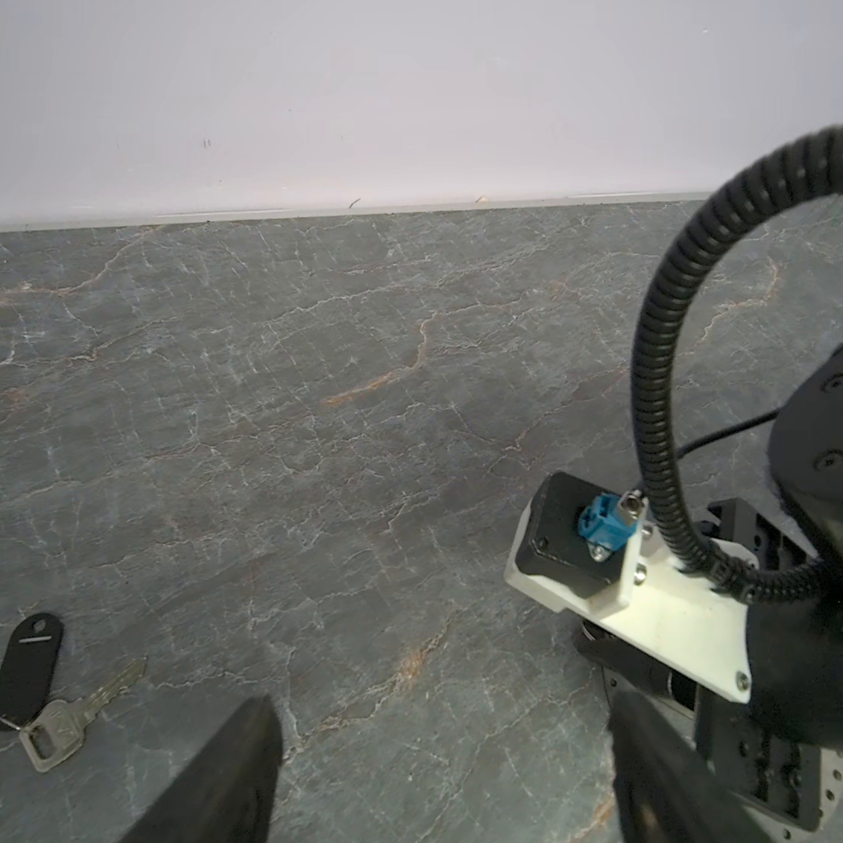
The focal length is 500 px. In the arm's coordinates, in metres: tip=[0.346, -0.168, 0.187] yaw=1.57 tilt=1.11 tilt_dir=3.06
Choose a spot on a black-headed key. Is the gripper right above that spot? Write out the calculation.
Black-headed key: pixel (51, 716)
Going straight down, the gripper lands at: (369, 797)
Error right in the image ≈ -0.146 m
Error up in the image ≈ 0.029 m
Image right, in the arm's axes = (cos(yaw), sin(yaw)) = (cos(1.57), sin(1.57)) = (0.001, 1.000)
Image up, in the arm's axes = (-sin(yaw), cos(yaw)) = (-1.000, 0.001)
Move = error right * image right + error up * image up = -0.146 * (0.001, 1.000) + 0.029 * (-1.000, 0.001) = (-0.029, -0.146) m
Goal = tip + move = (0.346, -0.168) + (-0.029, -0.146) = (0.317, -0.314) m
Distance to move = sqrt((-0.029)^2 + (-0.146)^2) = 0.149 m
Lined up (within 0.02 m)? 0.149 >= 0.02, so no
